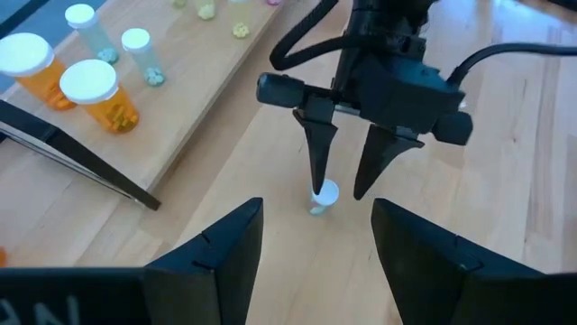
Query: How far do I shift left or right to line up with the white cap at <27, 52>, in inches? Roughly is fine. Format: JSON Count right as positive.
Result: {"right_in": -10}
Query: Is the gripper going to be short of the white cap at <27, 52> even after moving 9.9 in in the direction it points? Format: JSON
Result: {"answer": false}
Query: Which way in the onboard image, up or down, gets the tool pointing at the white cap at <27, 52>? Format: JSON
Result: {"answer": "up"}
